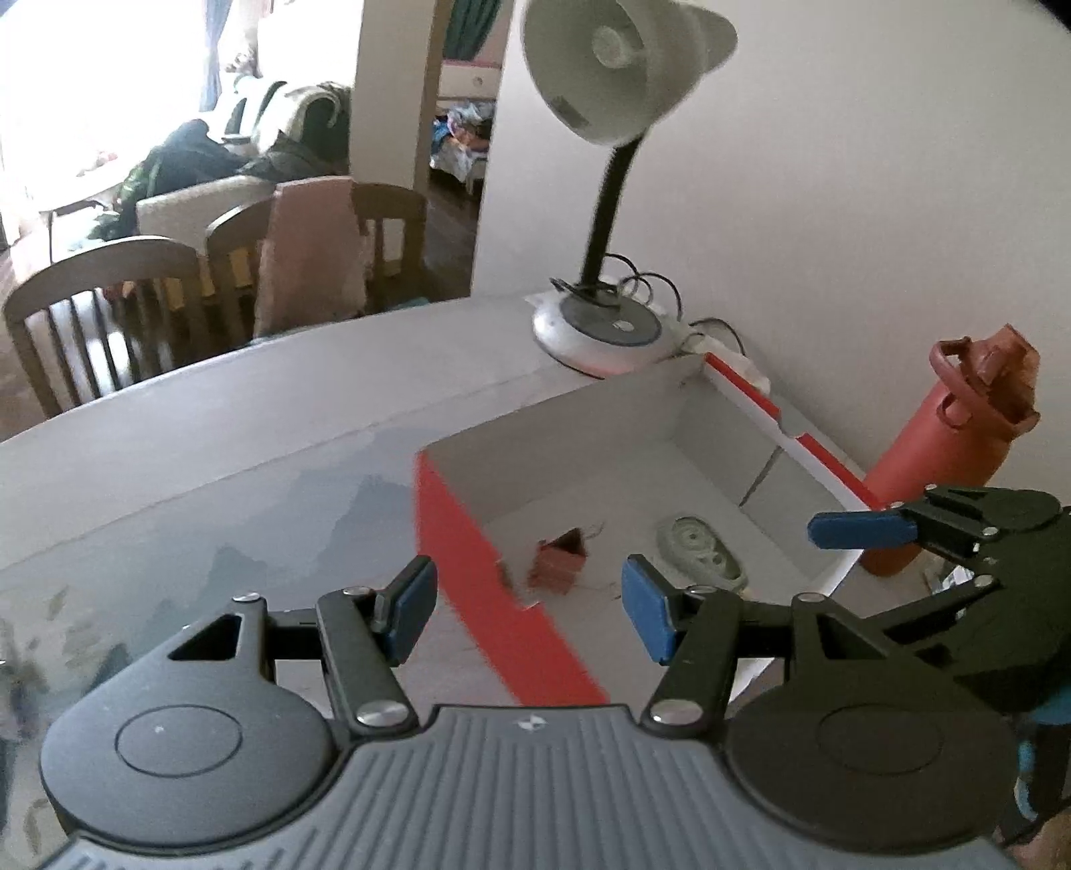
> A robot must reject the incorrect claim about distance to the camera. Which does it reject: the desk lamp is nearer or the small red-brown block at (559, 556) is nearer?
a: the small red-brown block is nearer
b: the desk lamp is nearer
b: the desk lamp is nearer
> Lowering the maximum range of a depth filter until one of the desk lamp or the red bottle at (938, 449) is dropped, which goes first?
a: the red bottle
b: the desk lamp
b: the desk lamp
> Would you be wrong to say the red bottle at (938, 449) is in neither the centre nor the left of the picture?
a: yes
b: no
b: no
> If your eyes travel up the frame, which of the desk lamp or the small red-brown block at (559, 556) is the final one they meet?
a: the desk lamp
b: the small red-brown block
a: the desk lamp
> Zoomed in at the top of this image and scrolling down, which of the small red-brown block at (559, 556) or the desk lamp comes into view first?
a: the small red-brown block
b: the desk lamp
b: the desk lamp
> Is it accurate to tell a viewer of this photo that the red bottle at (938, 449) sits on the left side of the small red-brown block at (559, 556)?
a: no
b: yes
a: no
